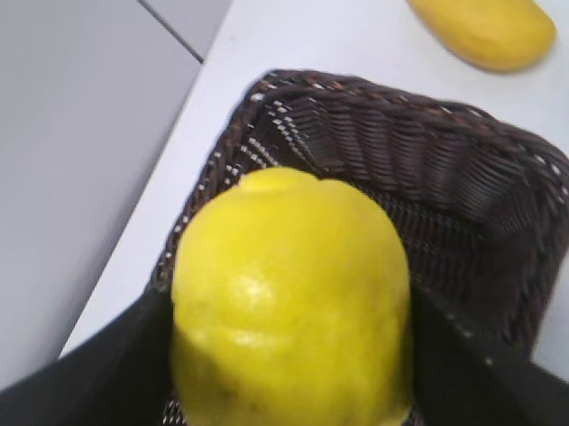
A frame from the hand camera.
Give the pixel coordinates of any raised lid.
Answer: I don't see any raised lid in this image.
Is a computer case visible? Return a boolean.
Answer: False
Estimate how far from the lens the lemon at <292, 303> is. No need to be exact. Answer in a sentence.
Answer: From the viewpoint of this photo, the lemon at <292, 303> is 9cm away.
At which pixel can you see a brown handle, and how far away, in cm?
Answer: No brown handle in view, so I can't say.
